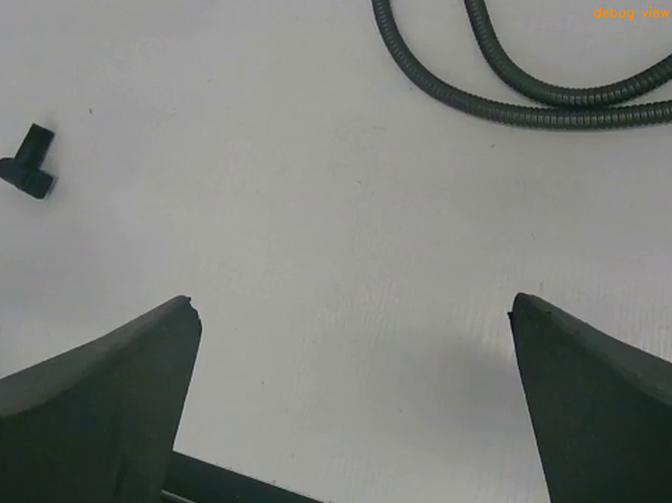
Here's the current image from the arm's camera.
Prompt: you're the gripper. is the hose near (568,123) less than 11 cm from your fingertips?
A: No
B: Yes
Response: A

